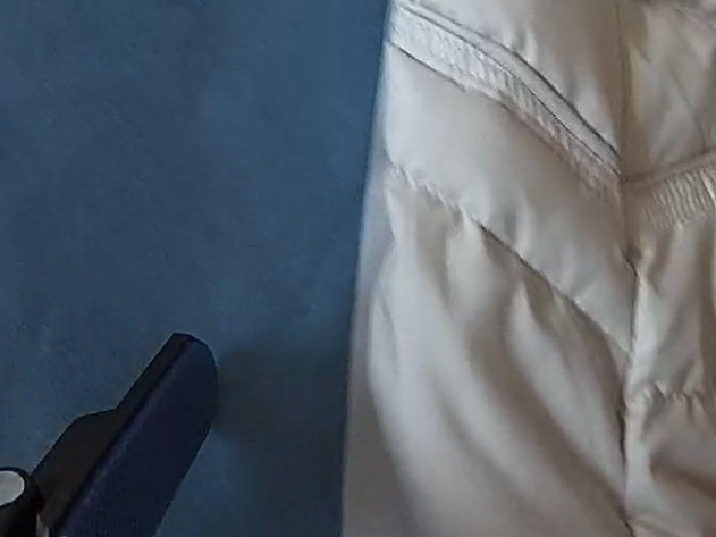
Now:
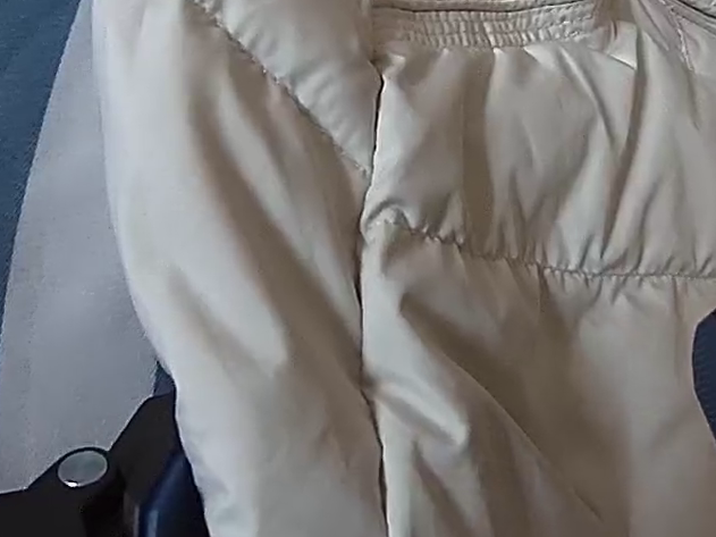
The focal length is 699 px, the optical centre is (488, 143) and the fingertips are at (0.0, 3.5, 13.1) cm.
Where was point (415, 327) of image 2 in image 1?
[665, 472]
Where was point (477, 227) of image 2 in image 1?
[711, 373]
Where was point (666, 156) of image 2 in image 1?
out of view
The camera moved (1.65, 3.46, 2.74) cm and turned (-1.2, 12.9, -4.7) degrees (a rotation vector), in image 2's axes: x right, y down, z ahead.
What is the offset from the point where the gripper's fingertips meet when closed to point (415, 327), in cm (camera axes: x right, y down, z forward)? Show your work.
Same point in image 1: (665, 472)
Lens distortion: too large to triangulate
Estimated depth ≈ 10.1 cm
Right of the camera = (x - centre x) · depth / focal length = (415 - 488) · 10.1 / 699 = -1.1 cm
Down from the camera = (y - centre y) · depth / focal length = (327 - 143) · 10.1 / 699 = 2.7 cm
Offset = (right, down, depth) - fingertips = (-1.1, 2.7, 10.1) - (0.0, 3.5, 13.1) = (-1.1, -0.8, -3.0) cm
Is that point where the fingertips would close? maybe
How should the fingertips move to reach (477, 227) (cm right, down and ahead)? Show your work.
Same point in image 1: (711, 373)
Lens distortion: too large to triangulate
Estimated depth ≈ 12.6 cm
Right of the camera = (x - centre x) · depth / focal length = (477 - 488) · 12.6 / 699 = -0.2 cm
Down from the camera = (y - centre y) · depth / focal length = (227 - 143) · 12.6 / 699 = 1.5 cm
Offset = (right, down, depth) - fingertips = (-0.2, 1.5, 12.6) - (0.0, 3.5, 13.1) = (-0.2, -2.0, -0.5) cm
Is that point where the fingertips would close? no
